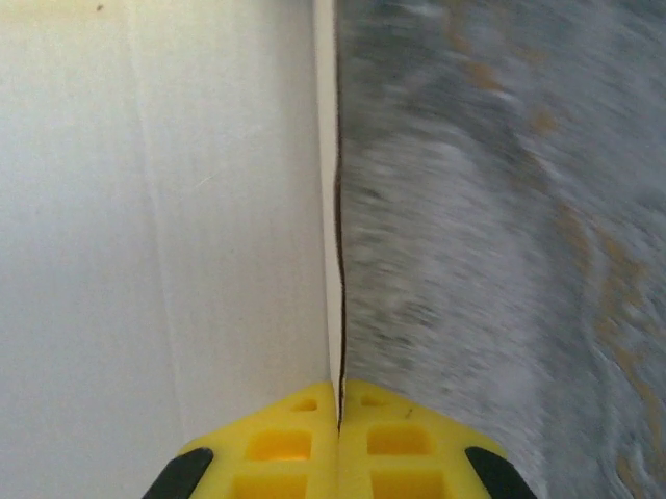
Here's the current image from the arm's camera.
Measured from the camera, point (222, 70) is 8cm away.
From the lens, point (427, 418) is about 7cm away.
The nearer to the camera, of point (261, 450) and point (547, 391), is point (261, 450).
